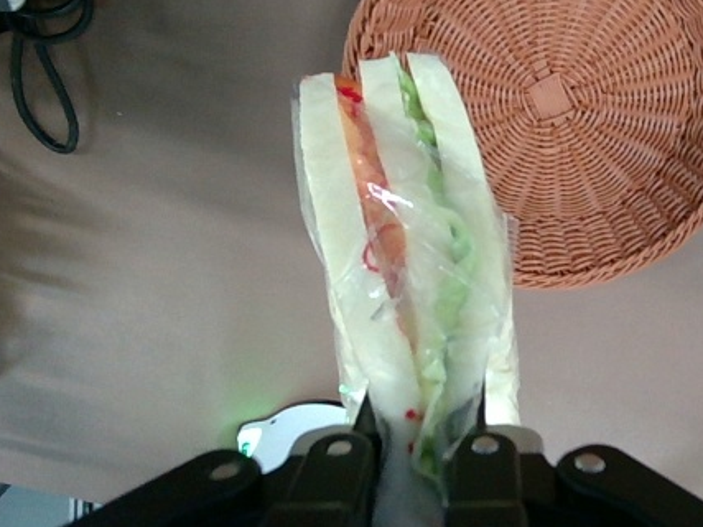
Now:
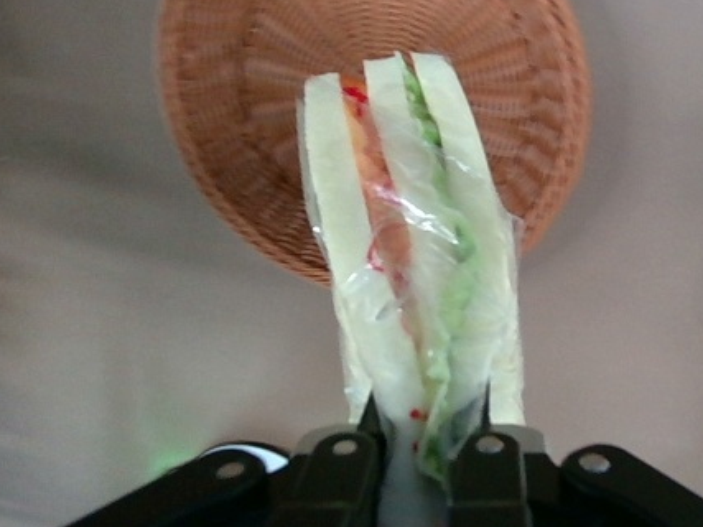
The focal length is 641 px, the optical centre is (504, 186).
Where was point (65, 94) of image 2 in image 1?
[202, 57]
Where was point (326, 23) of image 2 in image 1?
[506, 26]
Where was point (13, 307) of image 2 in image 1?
[99, 259]
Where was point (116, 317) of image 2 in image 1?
[211, 277]
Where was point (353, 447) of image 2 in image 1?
on the gripper
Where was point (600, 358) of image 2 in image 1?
[683, 345]
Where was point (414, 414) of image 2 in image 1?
moved
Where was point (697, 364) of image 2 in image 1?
out of view
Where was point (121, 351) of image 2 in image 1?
[209, 310]
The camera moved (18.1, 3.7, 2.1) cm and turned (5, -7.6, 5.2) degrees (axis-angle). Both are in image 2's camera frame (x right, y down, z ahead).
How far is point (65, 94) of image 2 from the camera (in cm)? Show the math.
Match in image 1: (202, 57)
Lens distortion: small
Corrected for the turn = (202, 57) rotated by (-5, 7.6, -5.2) degrees = (296, 142)
Shift in x = 296 - 65 = 231 px
Pixels from centre = 296 - 504 = -208 px
Depth = (focal length * move right - pixels from centre * move ahead) / shift = (641 * 18.1 - (-208) * 2.1) / 231 = (11602.1 - (-436.8)) / 231 = 12038.9 / 231 = 52.1 cm
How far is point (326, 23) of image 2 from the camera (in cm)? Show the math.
Match in image 1: (506, 26)
Lens distortion: small
Corrected for the turn = (506, 26) rotated by (-5, 7.6, -5.2) degrees = (579, 80)
Shift in x = 579 - 326 = 253 px
Pixels from centre = 579 - 504 = 75 px
Depth = (focal length * move right - pixels from centre * move ahead) / shift = (641 * 18.1 - 75 * 2.1) / 253 = (11602.1 - 157.5) / 253 = 11444.6 / 253 = 45.2 cm
